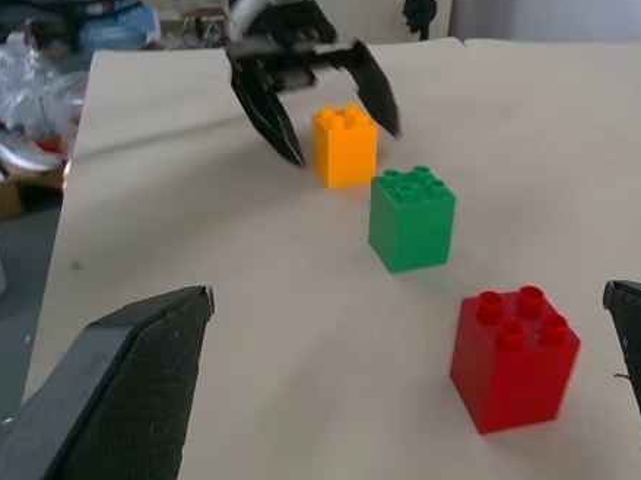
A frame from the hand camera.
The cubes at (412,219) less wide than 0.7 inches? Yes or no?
No

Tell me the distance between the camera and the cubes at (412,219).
10.4 inches

